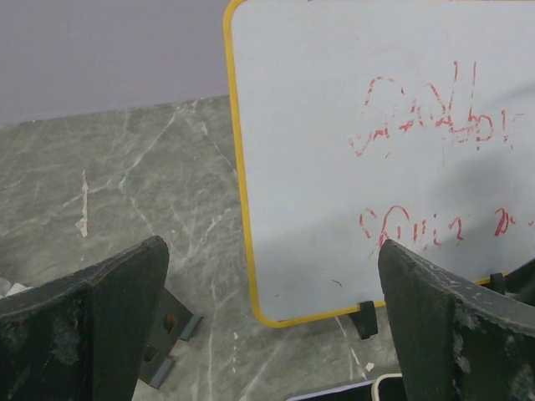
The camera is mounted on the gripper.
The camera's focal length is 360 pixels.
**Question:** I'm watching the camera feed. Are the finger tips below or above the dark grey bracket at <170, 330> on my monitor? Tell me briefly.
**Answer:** In the photo, the finger tips are above the dark grey bracket at <170, 330>.

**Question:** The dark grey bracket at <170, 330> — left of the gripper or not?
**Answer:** yep

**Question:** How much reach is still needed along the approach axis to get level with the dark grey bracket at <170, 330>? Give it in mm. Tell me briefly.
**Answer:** The approach-axis offset between the TCP and the dark grey bracket at <170, 330> is 32 mm.

